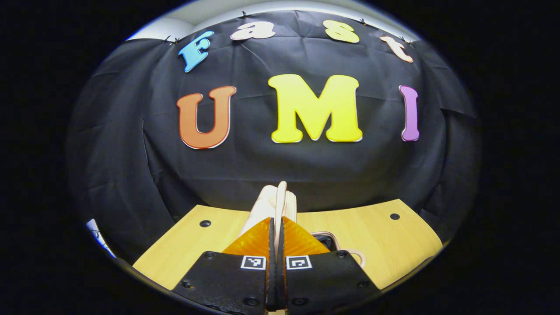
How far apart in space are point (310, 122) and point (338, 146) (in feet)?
0.452

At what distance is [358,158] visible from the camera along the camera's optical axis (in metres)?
0.456

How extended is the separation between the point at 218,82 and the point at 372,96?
0.610 meters

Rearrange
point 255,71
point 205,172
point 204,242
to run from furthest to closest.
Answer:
point 205,172
point 255,71
point 204,242

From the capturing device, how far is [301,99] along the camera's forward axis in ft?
1.404

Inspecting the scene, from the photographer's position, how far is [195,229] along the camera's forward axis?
0.392 metres

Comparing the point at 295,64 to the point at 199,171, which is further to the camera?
the point at 199,171

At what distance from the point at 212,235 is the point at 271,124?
491 millimetres

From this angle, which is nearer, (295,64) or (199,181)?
(295,64)

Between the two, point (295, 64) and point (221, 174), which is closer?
point (295, 64)

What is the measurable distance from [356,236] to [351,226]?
6.0 centimetres

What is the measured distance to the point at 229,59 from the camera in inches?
16.36

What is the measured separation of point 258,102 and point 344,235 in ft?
2.011

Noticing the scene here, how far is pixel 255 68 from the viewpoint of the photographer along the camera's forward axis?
417 mm

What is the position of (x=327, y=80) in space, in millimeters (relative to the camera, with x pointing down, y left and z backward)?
(-318, -174, -401)

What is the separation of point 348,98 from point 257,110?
33.2 cm

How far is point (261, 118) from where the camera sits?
0.459 meters

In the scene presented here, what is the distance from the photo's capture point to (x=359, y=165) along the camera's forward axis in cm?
46.1

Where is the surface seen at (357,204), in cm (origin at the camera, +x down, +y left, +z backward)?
(22.5, -34.5, -51.2)

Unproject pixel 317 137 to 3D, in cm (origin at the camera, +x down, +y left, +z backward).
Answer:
(-8.4, -12.8, -44.9)

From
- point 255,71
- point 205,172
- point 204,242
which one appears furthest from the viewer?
point 205,172

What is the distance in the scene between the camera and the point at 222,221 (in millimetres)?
471

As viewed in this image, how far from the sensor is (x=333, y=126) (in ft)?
1.426
